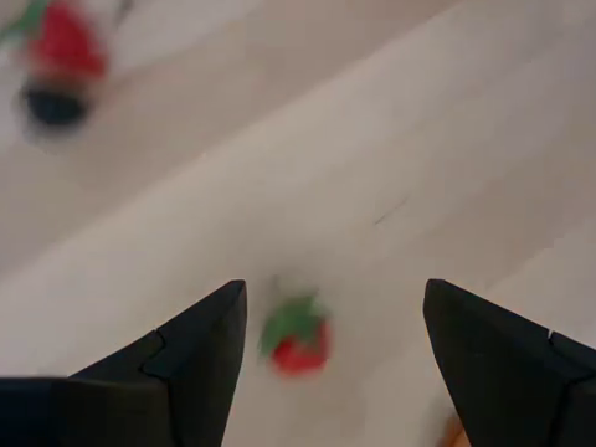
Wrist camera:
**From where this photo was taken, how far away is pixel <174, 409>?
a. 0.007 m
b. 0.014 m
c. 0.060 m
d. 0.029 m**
c. 0.060 m

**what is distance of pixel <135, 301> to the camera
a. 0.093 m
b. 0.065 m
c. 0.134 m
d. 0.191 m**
d. 0.191 m

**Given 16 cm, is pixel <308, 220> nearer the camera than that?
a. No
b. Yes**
a. No

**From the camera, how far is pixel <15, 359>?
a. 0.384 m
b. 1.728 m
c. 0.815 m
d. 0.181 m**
d. 0.181 m

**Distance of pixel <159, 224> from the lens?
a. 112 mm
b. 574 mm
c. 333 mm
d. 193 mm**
d. 193 mm

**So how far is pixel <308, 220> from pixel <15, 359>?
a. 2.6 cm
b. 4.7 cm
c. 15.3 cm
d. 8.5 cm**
c. 15.3 cm

